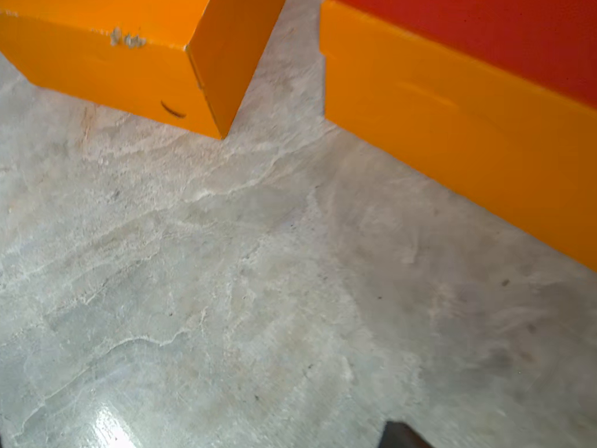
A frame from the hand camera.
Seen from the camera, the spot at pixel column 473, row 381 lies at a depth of 11 inches.
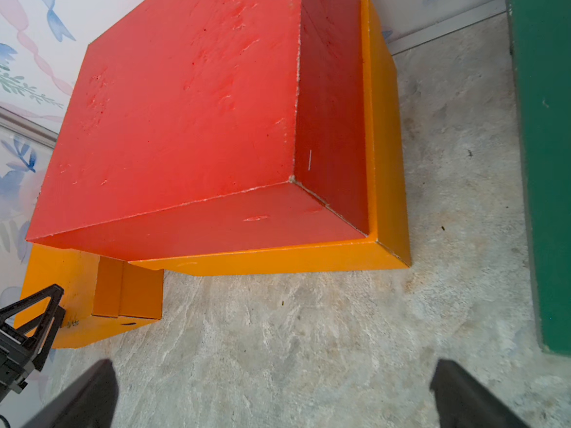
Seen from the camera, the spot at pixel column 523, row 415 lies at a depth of 11 inches.
